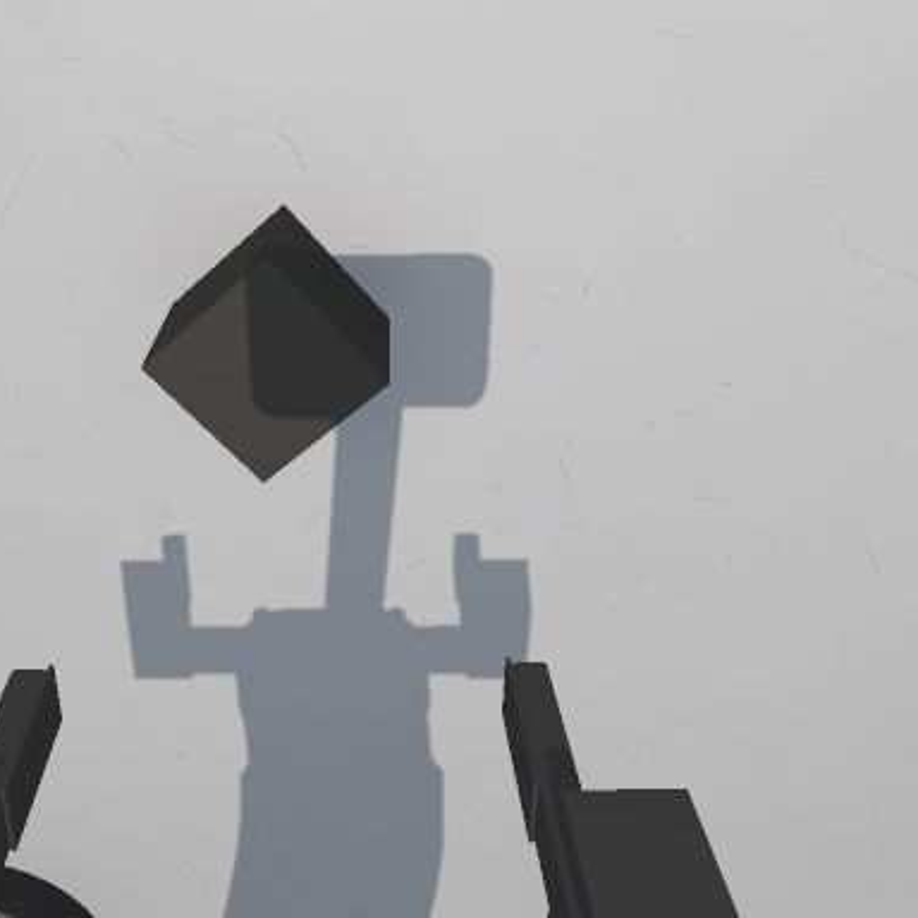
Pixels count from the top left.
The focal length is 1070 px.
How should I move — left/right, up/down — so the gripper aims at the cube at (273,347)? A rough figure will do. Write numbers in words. zero centimetres to the left, then three centimetres up
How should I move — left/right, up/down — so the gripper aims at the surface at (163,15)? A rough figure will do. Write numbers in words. three centimetres to the left, then nine centimetres up
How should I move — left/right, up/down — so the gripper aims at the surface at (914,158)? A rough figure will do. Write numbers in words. fourteen centimetres to the right, then six centimetres up
